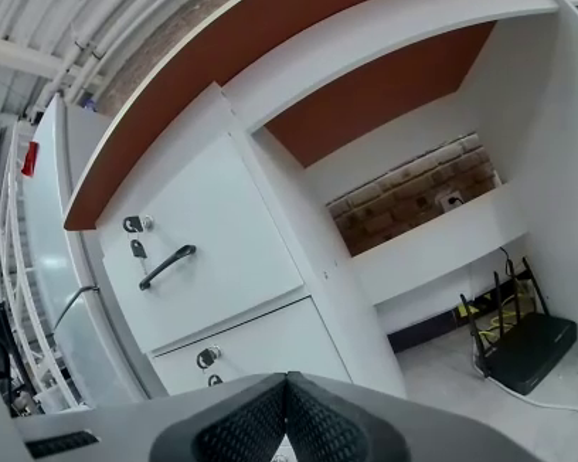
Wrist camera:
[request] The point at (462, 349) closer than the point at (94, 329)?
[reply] no
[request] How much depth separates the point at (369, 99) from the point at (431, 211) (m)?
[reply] 0.30 m
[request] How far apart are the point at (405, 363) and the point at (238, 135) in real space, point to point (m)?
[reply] 0.79 m
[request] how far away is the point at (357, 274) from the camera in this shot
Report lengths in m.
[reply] 0.56 m
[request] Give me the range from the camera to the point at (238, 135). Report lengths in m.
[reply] 0.22 m
